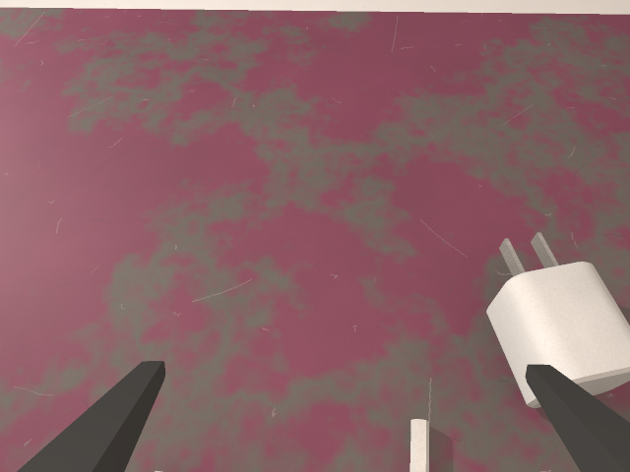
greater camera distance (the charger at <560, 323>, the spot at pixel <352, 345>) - the spot at pixel <352, 345>
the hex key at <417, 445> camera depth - 15.1 centimetres
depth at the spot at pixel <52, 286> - 19.0 centimetres
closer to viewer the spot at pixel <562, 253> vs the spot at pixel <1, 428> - the spot at pixel <1, 428>
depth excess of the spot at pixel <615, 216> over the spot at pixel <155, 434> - 4.6 centimetres
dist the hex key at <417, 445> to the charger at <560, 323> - 6.0 centimetres
